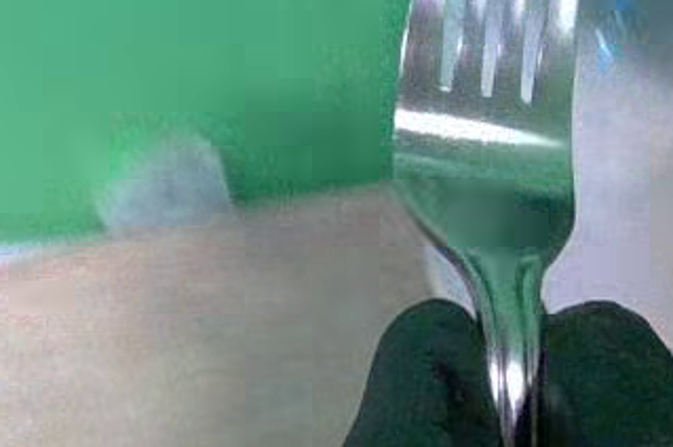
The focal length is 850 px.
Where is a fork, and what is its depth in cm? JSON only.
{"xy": [482, 163], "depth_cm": 10.7}
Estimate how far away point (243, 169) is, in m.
0.288
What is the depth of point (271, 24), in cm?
25.5
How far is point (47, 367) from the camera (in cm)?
26.2
